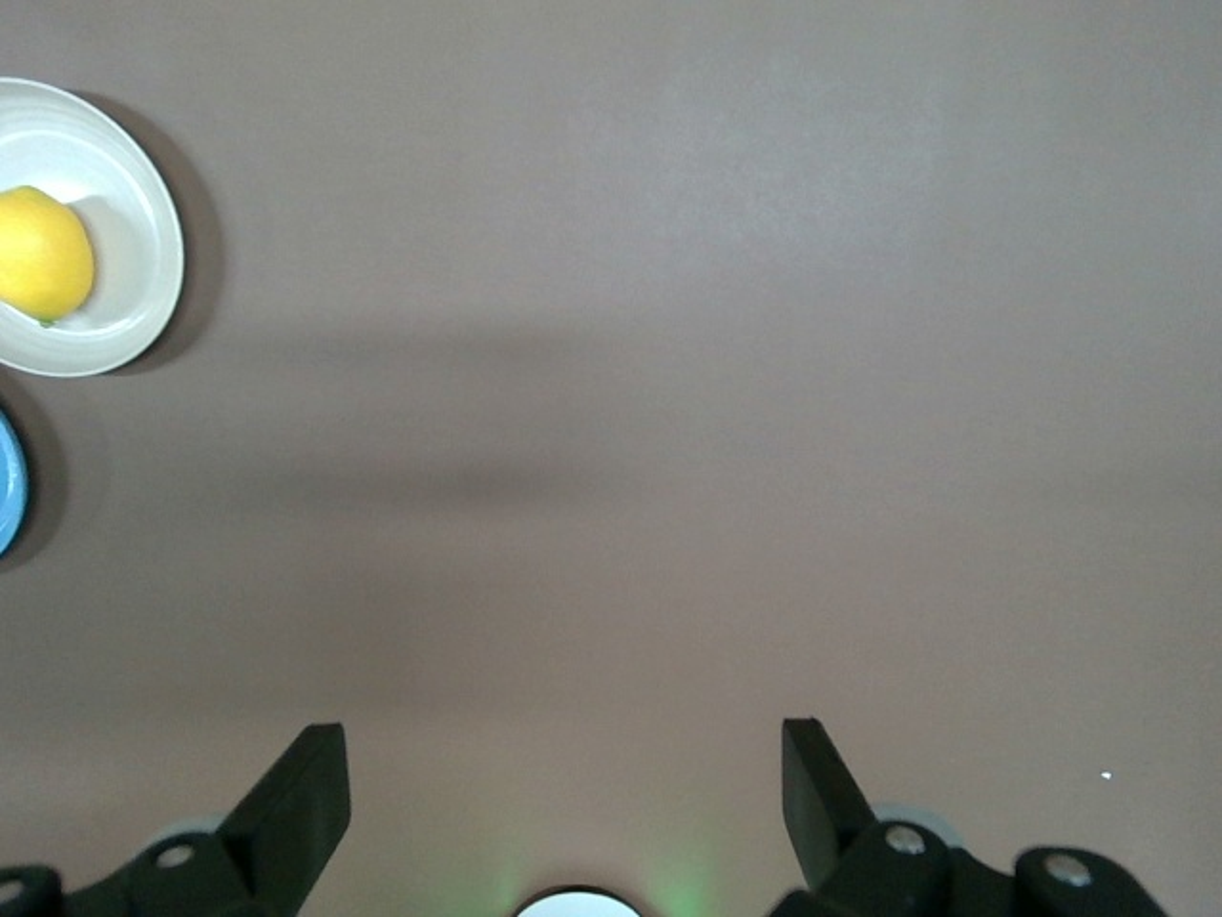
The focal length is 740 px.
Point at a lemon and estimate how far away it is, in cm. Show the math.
Pixel: (42, 255)
Opposite edges: (47, 195), (47, 323)
Span in pixels = 323 - 195 = 128 px
Physical span: about 8.8 cm
Distance = focal length * physical span / span in pixels = 740 * 8.8 / 128 = 50.9 cm
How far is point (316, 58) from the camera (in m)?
0.501
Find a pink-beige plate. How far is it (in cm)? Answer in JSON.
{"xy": [140, 247], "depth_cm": 53.5}
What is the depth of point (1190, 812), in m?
0.662
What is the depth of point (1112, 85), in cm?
49.9
